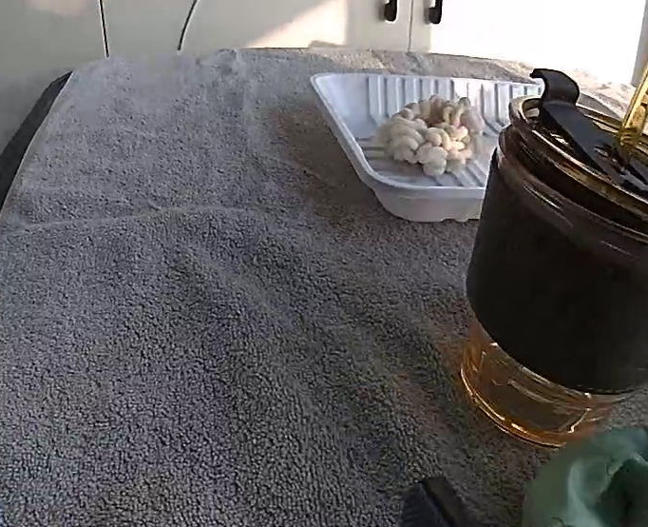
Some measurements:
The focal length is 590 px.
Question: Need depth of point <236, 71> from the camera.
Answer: The depth is 21.2 in.

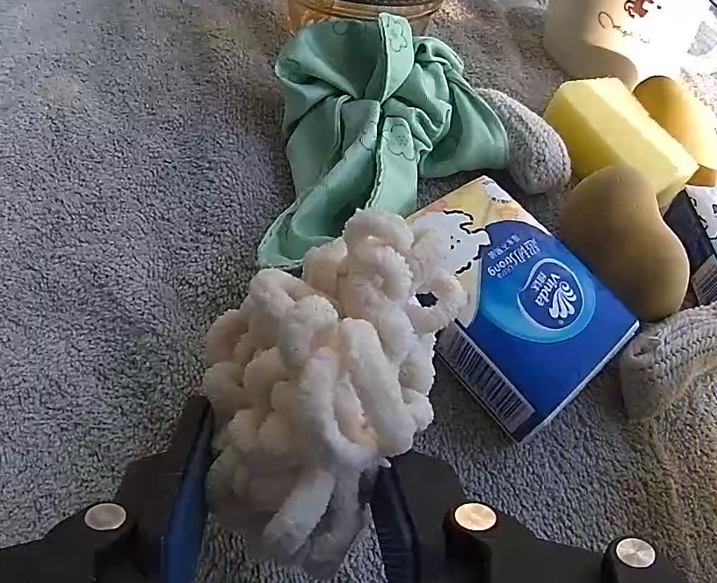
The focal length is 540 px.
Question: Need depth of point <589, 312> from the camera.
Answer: The depth is 6.0 in.

